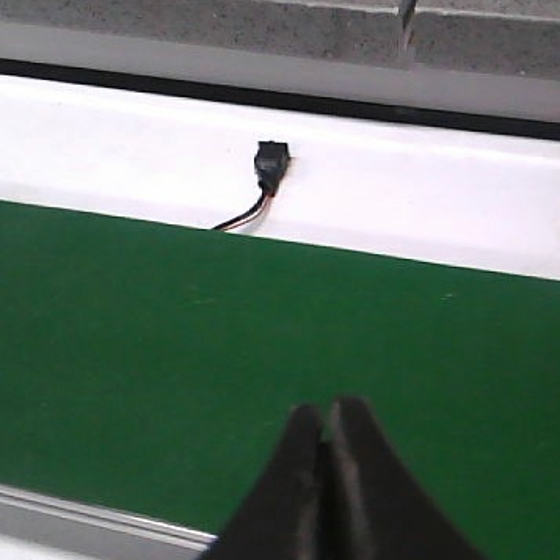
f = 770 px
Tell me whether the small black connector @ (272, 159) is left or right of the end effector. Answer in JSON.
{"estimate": "left"}
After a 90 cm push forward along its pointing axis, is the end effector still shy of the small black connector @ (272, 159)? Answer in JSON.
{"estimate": false}
